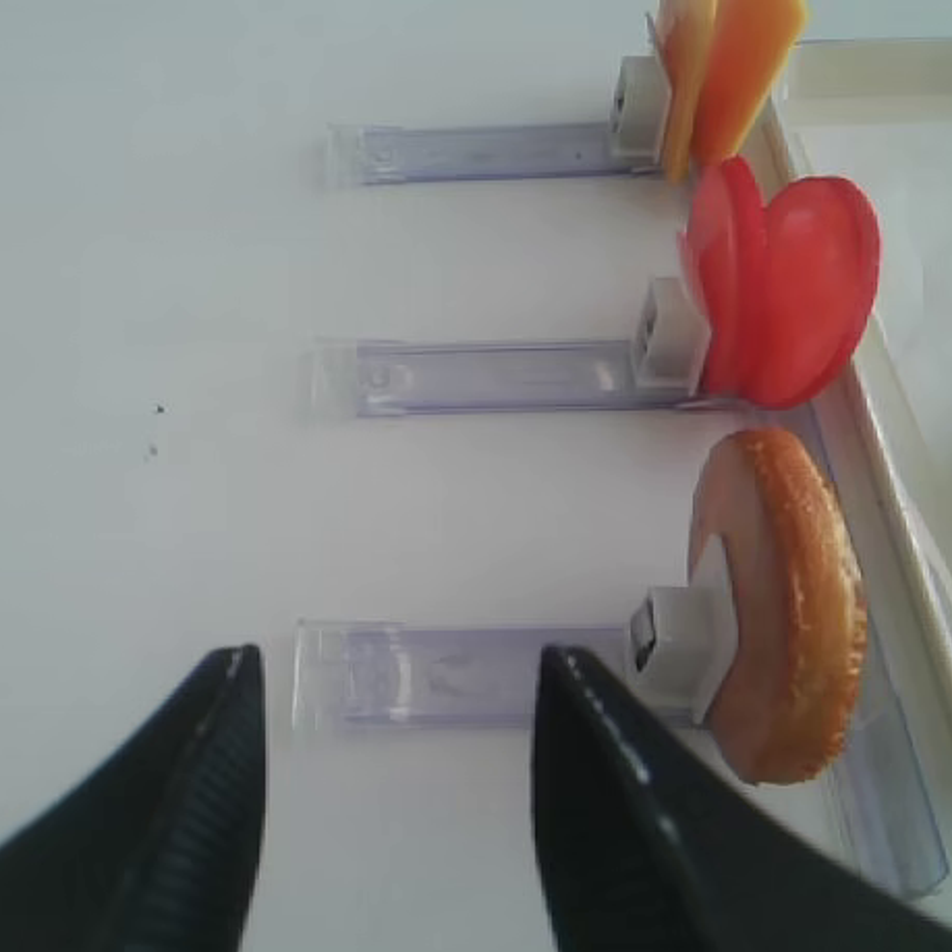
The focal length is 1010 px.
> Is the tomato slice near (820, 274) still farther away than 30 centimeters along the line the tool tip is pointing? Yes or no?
No.
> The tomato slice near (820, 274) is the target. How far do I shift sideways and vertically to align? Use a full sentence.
In the plane at right angles to the fingers, the tool must move to align with the tomato slice near (820, 274) by 14.1 centimeters to the right and 0.2 centimeters up.
